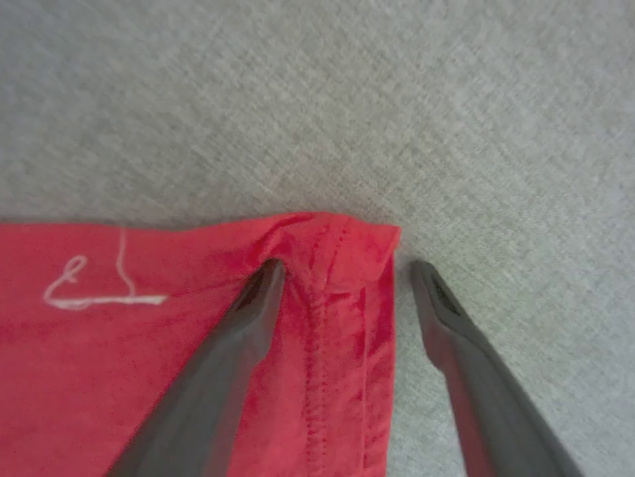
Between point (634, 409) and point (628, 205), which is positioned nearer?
point (628, 205)

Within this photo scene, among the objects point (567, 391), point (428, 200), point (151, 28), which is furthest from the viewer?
point (567, 391)

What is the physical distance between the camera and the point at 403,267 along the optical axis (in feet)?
0.303

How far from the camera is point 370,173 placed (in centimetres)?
8.1

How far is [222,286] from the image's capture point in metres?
0.089

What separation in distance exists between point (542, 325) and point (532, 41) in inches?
3.30

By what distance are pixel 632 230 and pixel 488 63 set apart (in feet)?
0.247

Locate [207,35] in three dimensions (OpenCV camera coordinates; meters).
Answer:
(-0.023, -0.043, 0.069)

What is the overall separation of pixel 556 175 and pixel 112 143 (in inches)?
4.50

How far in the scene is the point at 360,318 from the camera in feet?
0.309

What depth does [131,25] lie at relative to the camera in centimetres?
6.6

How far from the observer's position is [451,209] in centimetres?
8.9

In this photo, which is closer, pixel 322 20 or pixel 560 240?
pixel 322 20

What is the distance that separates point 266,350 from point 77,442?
0.061 m

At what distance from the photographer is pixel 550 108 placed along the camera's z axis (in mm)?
84

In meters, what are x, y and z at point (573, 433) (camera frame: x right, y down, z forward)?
(0.099, 0.075, 0.118)

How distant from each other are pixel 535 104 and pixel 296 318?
3.42 inches

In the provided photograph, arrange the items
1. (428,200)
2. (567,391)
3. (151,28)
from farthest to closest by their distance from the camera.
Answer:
(567,391)
(428,200)
(151,28)

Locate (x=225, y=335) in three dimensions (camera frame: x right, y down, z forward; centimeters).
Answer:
(-1.9, 2.1, 7.1)

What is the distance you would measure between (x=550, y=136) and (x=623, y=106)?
0.089 feet

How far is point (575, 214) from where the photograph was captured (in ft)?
0.307

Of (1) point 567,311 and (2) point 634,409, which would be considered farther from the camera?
(2) point 634,409

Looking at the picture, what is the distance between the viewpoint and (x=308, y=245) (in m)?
0.085
